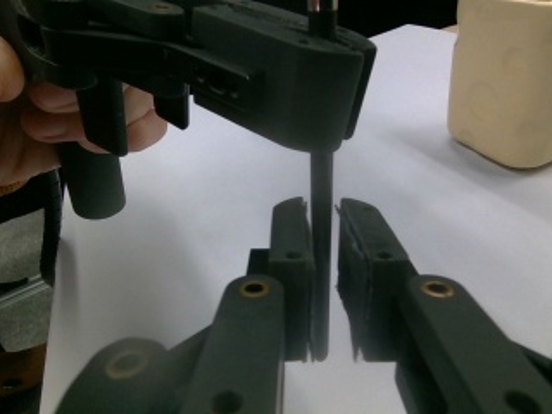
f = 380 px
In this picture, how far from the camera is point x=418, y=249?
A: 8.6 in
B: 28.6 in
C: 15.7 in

A

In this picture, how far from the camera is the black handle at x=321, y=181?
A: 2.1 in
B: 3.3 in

B

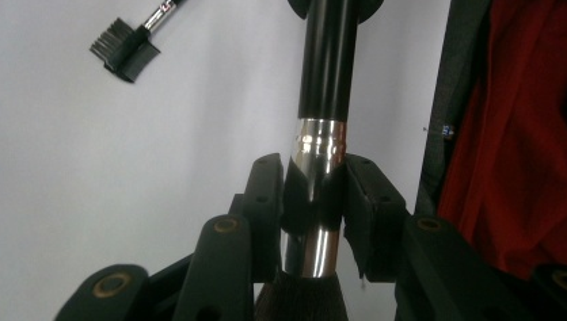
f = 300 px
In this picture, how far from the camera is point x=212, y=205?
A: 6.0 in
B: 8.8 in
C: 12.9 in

A

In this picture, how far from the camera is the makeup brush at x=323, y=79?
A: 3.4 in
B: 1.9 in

A

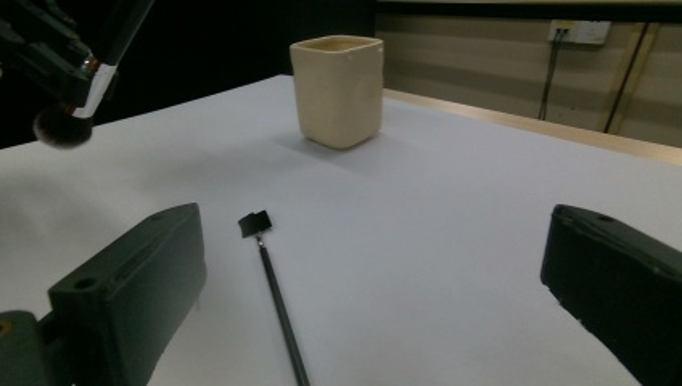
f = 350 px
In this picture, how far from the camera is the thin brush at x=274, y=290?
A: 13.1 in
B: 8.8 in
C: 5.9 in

B

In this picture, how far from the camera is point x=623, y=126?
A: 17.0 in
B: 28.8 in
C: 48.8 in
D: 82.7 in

C

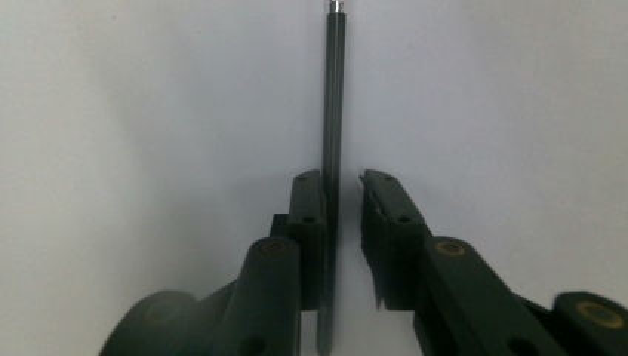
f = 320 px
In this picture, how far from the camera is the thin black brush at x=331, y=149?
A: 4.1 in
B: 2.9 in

A

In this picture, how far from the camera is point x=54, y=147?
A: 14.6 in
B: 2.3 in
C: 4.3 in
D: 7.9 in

C

